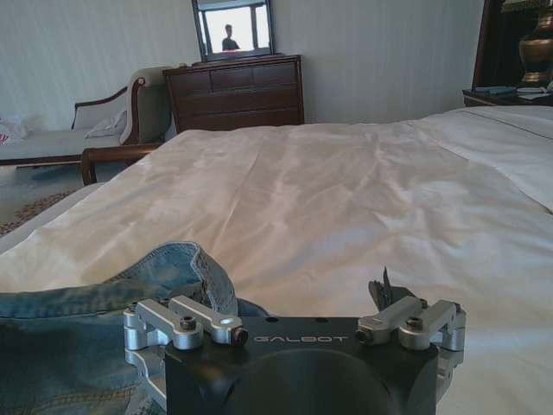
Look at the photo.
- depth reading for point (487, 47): 287.5 cm.
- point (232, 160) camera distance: 107.2 cm.
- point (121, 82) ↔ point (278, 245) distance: 344.4 cm.
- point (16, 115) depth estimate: 360.0 cm.
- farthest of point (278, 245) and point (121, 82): Point (121, 82).
